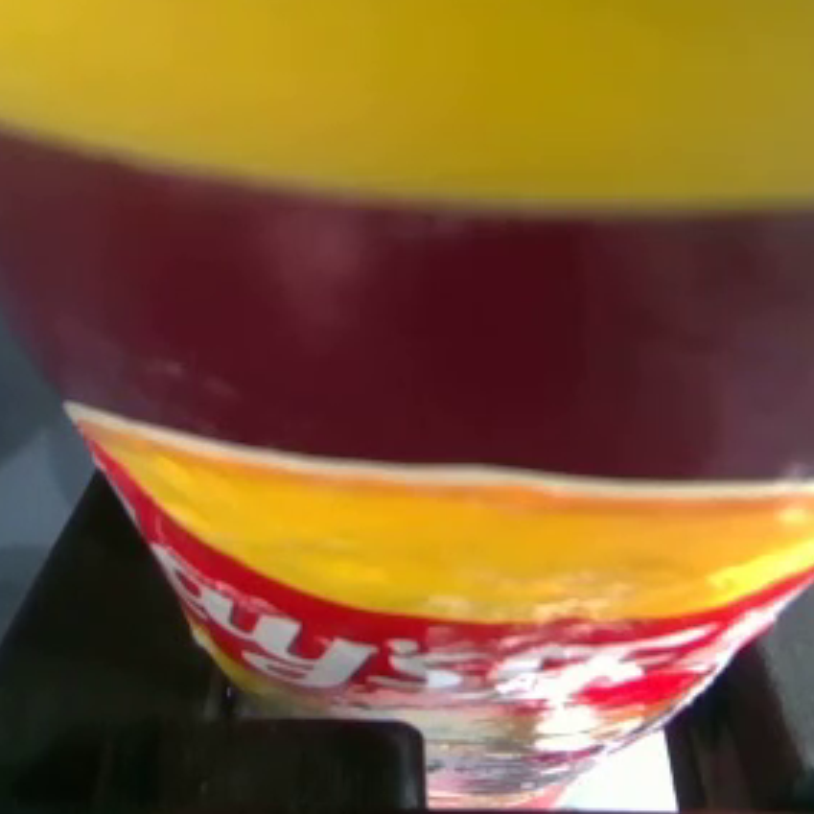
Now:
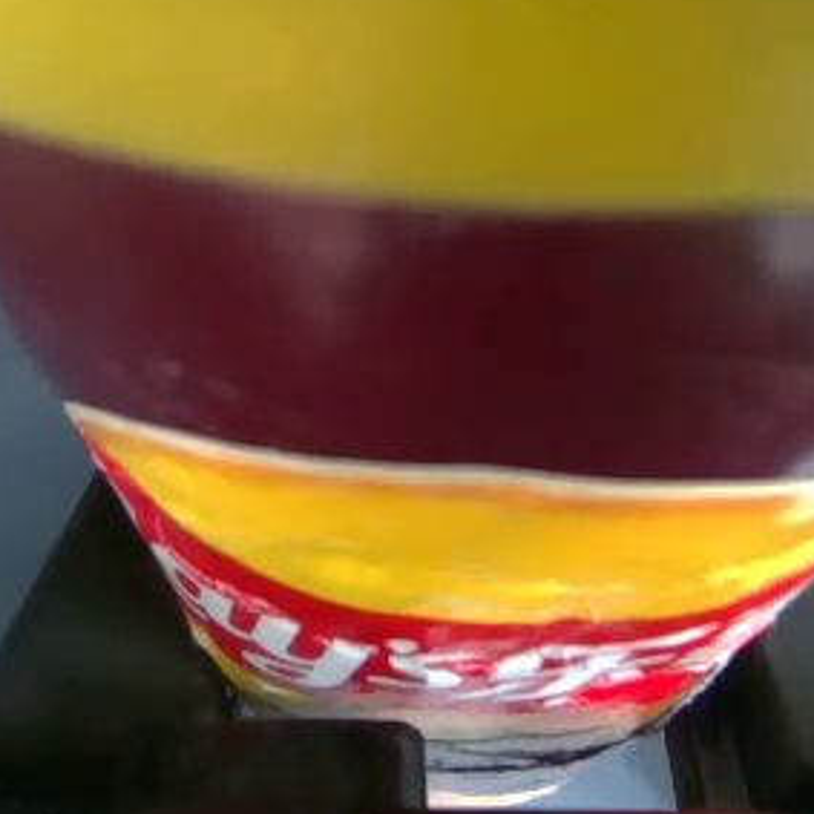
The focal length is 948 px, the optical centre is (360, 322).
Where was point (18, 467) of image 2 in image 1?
out of view
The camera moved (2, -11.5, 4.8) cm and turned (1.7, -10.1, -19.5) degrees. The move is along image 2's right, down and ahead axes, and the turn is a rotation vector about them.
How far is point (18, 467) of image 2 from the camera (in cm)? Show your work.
Same point in image 1: out of view, so can't triangulate
Depth by eye ≈ 28.4 cm
